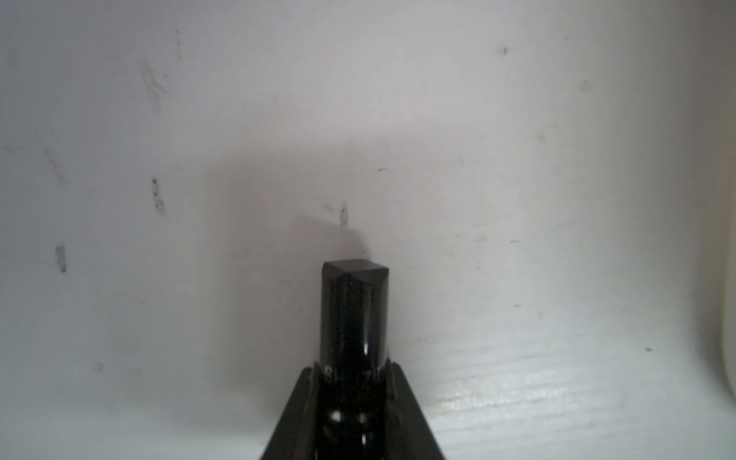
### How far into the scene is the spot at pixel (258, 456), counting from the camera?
About 10.0 centimetres.

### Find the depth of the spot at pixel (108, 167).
About 8.9 centimetres.

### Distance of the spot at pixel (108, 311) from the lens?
About 9.3 centimetres.

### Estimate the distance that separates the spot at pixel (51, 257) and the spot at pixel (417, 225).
About 12.5 centimetres.

